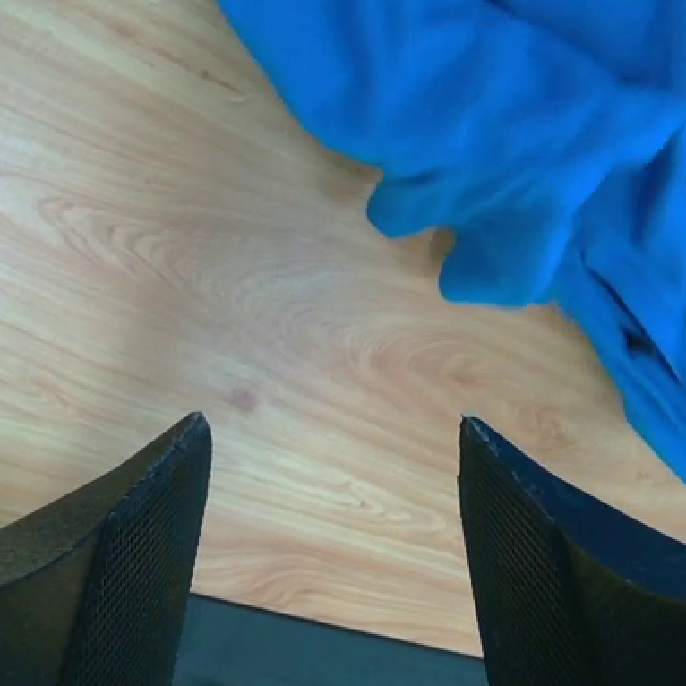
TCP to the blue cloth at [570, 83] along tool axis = 8 in
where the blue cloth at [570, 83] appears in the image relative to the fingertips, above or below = above
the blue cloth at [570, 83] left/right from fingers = 4 in right
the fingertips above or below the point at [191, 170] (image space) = below
